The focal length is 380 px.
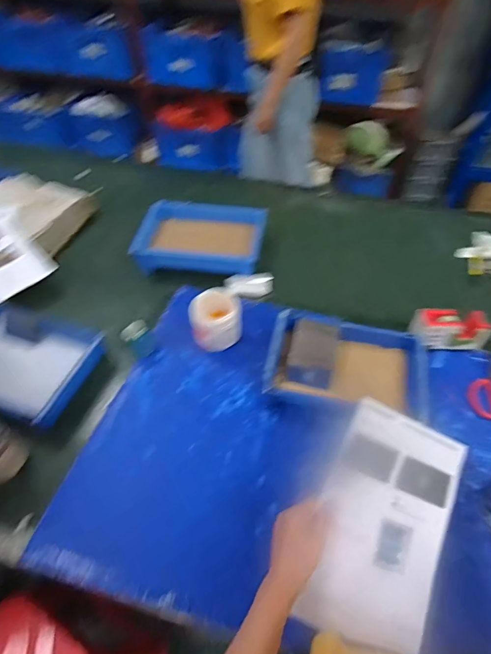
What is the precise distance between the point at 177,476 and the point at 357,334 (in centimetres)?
46.1

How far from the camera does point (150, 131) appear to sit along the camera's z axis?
2.40 m

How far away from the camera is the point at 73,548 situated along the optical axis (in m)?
0.61

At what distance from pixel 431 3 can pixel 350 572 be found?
2262 millimetres

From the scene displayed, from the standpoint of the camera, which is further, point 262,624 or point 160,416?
point 160,416

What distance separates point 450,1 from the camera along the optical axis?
1.66 metres

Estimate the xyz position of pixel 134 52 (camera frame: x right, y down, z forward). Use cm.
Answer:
(-60.0, -149.1, 209.9)

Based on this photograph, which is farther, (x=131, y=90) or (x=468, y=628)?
(x=131, y=90)

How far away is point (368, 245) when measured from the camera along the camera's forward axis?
1024 mm

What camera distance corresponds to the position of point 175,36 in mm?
1963

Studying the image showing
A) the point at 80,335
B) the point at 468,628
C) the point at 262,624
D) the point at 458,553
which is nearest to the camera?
the point at 262,624

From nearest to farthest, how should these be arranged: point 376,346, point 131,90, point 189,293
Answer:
point 376,346 < point 189,293 < point 131,90

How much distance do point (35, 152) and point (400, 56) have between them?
1.83 m

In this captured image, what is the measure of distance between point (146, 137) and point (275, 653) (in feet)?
8.60

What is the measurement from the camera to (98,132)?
239.5 cm

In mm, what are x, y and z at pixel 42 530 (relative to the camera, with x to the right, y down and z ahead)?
(-335, 338, 622)

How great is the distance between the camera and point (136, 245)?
100.6cm

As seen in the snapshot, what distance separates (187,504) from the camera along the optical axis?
0.67 m

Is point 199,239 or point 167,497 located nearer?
point 167,497

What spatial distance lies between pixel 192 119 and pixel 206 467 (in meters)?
2.19

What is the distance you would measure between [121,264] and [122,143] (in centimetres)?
167.9

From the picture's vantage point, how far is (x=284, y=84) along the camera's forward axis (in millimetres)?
1444

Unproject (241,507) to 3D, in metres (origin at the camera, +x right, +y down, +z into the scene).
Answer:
(-0.006, 0.314, 0.647)
